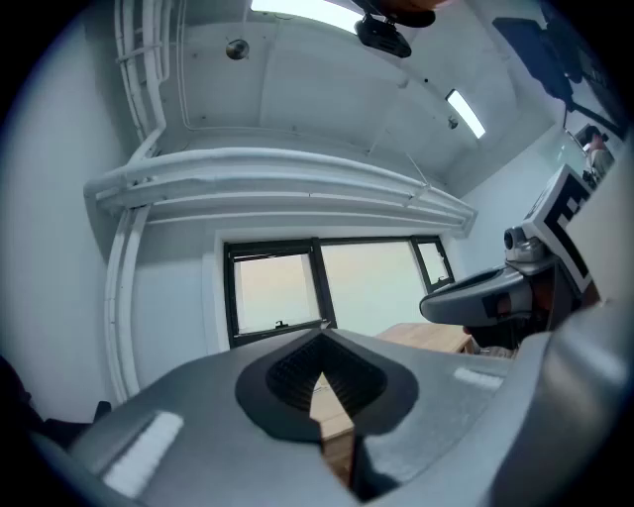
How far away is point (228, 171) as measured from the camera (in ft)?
2.760

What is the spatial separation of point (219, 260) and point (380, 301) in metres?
1.714

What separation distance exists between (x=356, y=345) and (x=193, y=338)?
1200 mm

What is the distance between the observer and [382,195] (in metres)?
1.382

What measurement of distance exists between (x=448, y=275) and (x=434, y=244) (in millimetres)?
649

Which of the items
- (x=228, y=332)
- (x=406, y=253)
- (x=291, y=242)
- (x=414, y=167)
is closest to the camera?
(x=228, y=332)

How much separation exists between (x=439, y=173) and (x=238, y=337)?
14.776 ft

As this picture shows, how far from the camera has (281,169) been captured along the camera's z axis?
96.2 centimetres

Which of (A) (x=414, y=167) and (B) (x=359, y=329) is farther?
(A) (x=414, y=167)

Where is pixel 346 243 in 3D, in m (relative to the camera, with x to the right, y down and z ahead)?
(0.330, -0.152, 1.761)

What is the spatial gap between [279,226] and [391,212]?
142.5 centimetres

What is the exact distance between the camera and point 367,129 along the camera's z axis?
5.467 feet

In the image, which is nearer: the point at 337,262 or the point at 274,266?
the point at 274,266

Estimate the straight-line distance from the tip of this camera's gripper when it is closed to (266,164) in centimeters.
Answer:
103.9

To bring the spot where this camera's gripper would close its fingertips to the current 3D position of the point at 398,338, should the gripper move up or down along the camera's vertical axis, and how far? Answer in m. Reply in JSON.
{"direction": "down", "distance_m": 0.495}

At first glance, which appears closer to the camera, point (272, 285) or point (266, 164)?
point (266, 164)

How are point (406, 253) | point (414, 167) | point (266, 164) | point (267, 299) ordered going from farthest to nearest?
point (414, 167), point (406, 253), point (267, 299), point (266, 164)

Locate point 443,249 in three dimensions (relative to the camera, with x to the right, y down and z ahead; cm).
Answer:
(240.0, -13.2, 239.2)

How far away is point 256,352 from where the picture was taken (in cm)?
7.1

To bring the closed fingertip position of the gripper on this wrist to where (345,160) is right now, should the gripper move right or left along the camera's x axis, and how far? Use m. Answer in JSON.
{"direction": "right", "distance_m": 0.191}

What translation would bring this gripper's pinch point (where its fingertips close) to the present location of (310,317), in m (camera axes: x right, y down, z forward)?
(-0.084, 0.537, 1.261)

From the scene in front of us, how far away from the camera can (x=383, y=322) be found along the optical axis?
5.098 feet

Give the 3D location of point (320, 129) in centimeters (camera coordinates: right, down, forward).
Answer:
(2.5, -167.4, 162.6)

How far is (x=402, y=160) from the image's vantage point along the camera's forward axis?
2244 millimetres

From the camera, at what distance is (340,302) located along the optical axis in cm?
148.8

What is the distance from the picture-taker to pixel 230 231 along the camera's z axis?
1.114 metres

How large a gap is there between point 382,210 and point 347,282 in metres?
0.996
